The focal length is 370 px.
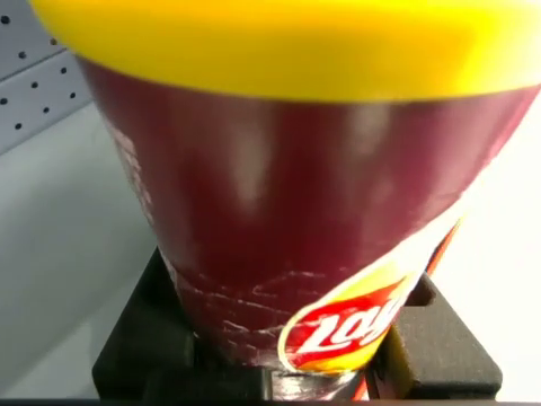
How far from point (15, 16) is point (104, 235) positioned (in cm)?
15.8

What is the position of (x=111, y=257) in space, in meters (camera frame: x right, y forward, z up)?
(-0.102, 0.228, -0.035)

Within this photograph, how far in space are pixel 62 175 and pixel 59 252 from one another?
0.212 ft

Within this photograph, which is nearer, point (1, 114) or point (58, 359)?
point (58, 359)

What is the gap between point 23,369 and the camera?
185 millimetres

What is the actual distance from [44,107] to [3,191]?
75 millimetres

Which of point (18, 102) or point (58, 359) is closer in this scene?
point (58, 359)

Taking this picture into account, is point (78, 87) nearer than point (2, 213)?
No

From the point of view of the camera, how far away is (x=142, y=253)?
0.233 metres

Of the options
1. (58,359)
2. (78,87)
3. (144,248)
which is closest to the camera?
(58,359)

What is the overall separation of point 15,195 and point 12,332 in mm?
100

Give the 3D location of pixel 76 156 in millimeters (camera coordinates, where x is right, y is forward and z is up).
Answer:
(-149, 273, 36)

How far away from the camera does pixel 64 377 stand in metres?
0.185

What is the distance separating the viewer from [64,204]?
24.7cm

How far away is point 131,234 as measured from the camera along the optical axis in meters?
0.240

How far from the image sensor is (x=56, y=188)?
25.3 centimetres

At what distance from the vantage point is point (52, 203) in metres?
0.246

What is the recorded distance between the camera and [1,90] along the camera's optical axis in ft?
0.817

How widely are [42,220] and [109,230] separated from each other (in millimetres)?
47

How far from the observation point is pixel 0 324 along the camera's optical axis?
19.6cm

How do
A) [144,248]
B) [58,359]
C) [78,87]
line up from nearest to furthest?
[58,359] → [144,248] → [78,87]

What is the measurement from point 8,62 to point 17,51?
0.010 meters

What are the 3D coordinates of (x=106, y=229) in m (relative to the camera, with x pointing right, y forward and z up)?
(-0.110, 0.240, -0.018)
